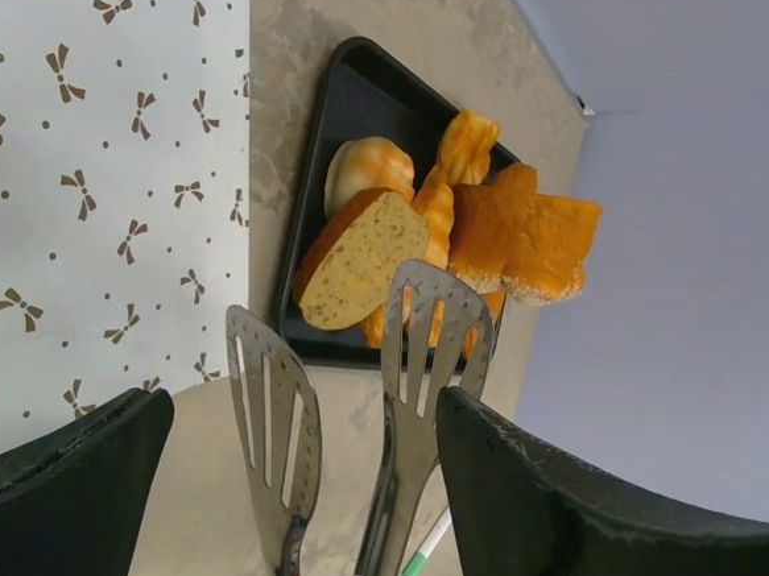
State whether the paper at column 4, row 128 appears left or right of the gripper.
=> Left
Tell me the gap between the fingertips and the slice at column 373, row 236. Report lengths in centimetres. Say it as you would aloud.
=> Twenty-six centimetres
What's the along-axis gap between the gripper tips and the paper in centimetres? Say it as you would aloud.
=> Eight centimetres
